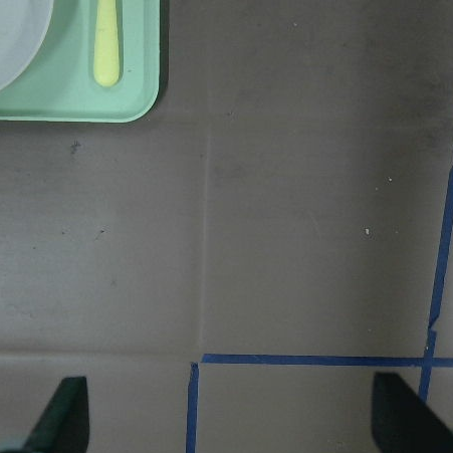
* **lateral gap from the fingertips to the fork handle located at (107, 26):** Left by 8.7cm
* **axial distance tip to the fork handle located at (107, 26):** 26.2cm
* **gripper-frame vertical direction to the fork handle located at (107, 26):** Up
